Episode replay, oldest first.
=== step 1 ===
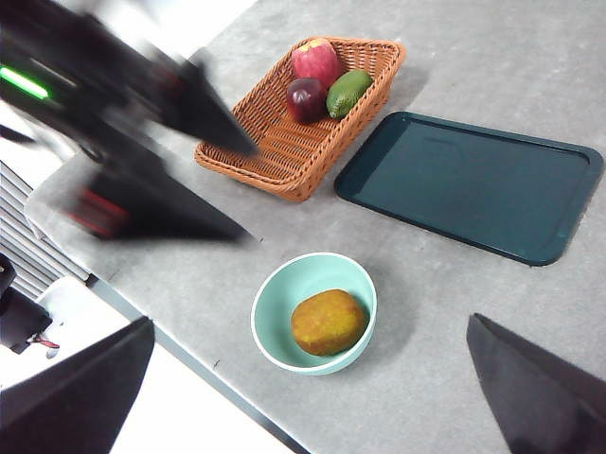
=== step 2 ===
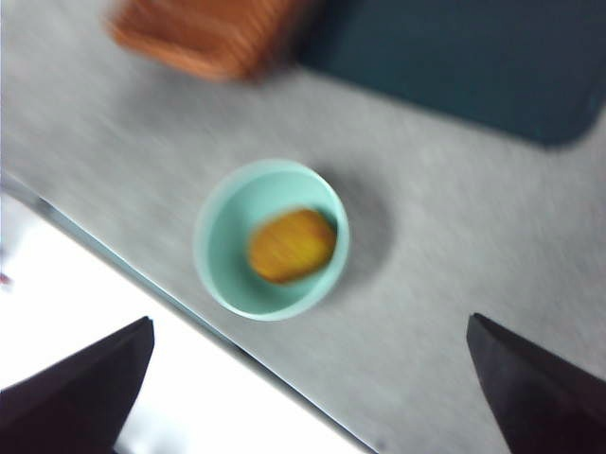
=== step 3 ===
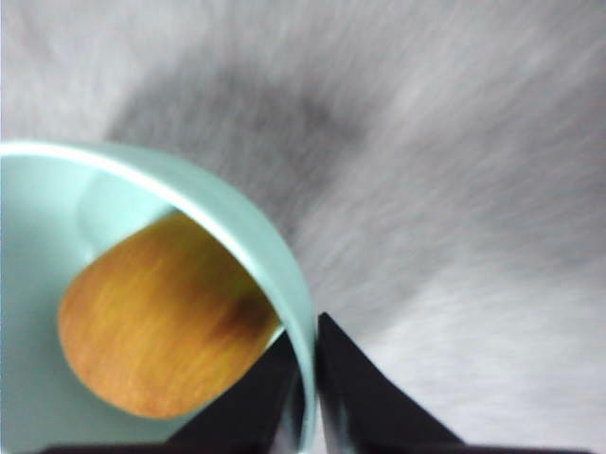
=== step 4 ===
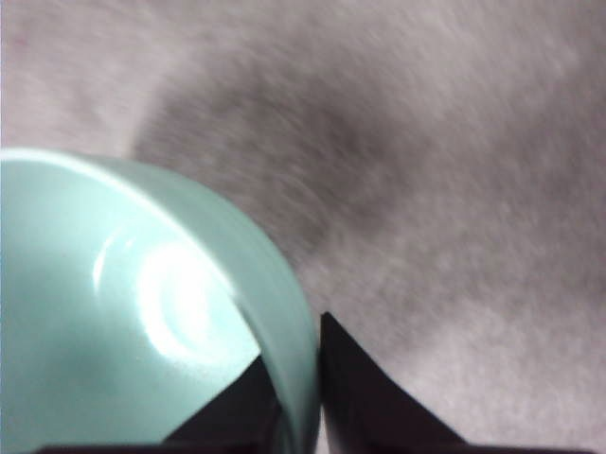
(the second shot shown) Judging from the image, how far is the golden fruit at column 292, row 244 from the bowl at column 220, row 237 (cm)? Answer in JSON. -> {"value_cm": 6.5}
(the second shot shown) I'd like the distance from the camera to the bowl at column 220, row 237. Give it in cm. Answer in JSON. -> {"value_cm": 34.4}
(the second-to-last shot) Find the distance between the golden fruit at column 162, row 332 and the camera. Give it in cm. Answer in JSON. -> {"value_cm": 10.4}
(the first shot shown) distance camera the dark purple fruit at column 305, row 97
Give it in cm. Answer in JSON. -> {"value_cm": 58.5}
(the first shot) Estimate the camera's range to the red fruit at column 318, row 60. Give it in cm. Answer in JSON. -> {"value_cm": 61.5}
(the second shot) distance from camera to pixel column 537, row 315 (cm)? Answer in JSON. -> {"value_cm": 29.0}
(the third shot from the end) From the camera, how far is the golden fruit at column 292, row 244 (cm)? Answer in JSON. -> {"value_cm": 31.7}
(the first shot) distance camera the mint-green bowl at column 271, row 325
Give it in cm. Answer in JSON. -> {"value_cm": 41.5}
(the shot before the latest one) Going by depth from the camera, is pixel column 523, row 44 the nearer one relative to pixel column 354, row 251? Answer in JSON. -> {"value": true}
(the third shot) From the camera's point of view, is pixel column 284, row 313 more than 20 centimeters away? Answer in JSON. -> {"value": false}
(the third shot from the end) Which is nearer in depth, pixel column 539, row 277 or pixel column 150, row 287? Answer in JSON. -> {"value": "pixel column 539, row 277"}
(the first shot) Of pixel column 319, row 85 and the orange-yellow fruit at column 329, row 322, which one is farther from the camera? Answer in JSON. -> {"value": "pixel column 319, row 85"}
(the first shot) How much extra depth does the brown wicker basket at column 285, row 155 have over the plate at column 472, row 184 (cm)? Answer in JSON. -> {"value_cm": 11.6}
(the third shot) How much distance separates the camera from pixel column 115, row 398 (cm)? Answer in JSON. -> {"value_cm": 11.0}
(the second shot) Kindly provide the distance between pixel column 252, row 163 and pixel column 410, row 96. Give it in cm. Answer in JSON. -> {"value_cm": 15.3}
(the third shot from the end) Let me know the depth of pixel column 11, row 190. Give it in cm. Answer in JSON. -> {"value_cm": 51.8}
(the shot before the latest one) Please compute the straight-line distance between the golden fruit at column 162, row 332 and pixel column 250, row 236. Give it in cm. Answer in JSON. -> {"value_cm": 3.6}
